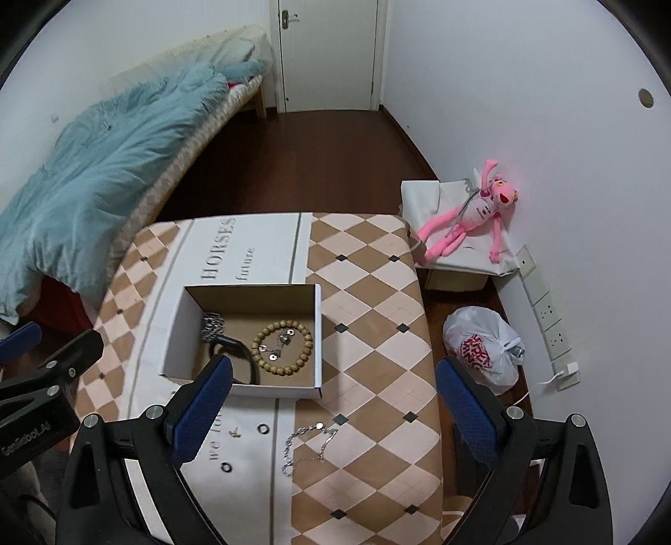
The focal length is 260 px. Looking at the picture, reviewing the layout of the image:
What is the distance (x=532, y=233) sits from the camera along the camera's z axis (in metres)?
0.590

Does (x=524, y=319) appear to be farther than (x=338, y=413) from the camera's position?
Yes

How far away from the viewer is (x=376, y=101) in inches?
76.17

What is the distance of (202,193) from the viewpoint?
125.2cm

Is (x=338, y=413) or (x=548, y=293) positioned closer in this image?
(x=338, y=413)

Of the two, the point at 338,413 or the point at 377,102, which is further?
the point at 377,102

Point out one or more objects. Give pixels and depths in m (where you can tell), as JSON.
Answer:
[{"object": "table", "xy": [369, 294], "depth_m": 0.371}, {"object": "thin silver chain", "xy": [308, 445]}, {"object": "wooden bead bracelet", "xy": [303, 354]}]

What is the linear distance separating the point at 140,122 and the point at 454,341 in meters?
1.311

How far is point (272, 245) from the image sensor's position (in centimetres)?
42.3

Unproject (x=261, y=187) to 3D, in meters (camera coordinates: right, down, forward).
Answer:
(-0.381, -0.512, 1.257)

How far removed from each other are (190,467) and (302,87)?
2526 millimetres

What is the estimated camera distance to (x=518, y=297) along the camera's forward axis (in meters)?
0.681

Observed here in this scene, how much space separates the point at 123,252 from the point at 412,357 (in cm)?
65.9

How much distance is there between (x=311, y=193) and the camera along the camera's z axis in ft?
4.003

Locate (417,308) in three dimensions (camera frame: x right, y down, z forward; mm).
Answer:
(120, 34, 357)

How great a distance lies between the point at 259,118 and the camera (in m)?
1.910

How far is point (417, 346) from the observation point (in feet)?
1.067

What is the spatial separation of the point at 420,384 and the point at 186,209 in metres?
1.361
